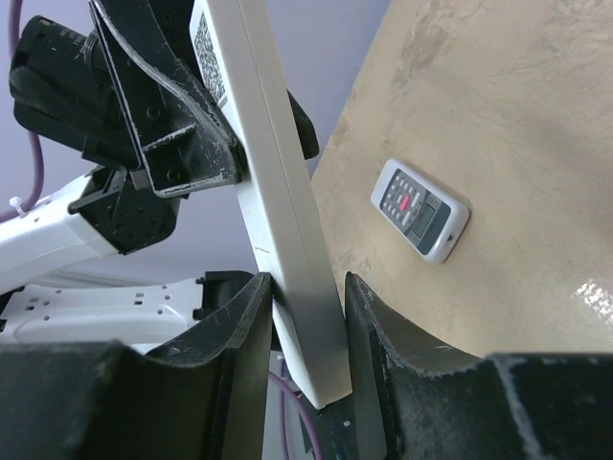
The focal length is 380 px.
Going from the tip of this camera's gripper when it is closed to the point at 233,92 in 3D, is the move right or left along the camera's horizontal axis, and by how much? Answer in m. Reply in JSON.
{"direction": "left", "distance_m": 0.024}

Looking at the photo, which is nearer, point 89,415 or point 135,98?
point 89,415

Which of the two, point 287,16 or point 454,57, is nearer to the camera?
point 454,57

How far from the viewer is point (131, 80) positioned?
0.555 ft

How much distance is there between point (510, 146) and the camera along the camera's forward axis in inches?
10.74

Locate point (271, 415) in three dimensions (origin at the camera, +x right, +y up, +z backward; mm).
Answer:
(-63, -265, -552)

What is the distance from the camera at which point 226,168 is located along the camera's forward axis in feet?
0.422

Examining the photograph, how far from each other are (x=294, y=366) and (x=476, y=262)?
18.8cm

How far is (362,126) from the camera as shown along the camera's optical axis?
504mm

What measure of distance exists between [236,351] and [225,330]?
16 millimetres

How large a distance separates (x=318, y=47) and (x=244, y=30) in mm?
484

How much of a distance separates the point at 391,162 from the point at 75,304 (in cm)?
35.6

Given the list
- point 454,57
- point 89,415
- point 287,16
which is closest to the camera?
point 89,415

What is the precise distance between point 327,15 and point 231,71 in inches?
19.25

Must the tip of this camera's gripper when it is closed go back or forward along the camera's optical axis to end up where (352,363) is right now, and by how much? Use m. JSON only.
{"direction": "back", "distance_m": 0.040}

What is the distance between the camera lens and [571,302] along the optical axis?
21.1cm

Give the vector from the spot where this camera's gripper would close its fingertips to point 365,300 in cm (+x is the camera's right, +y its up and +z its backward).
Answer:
(1.6, -0.1, 3.9)

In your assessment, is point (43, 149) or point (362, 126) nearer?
point (362, 126)

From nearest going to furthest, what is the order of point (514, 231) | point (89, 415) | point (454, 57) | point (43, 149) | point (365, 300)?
point (89, 415) → point (365, 300) → point (514, 231) → point (454, 57) → point (43, 149)

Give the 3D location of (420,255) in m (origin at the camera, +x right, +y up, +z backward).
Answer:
(0.088, -0.016, -0.312)

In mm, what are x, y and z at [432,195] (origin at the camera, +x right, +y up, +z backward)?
(99, 33, -316)

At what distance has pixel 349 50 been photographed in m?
0.557

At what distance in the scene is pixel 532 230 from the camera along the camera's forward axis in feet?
0.797

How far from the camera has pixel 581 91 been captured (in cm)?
23.2

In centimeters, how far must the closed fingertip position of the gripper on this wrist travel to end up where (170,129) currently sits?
9.8

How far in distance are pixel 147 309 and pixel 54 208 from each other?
0.467ft

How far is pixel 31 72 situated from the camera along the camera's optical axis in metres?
0.219
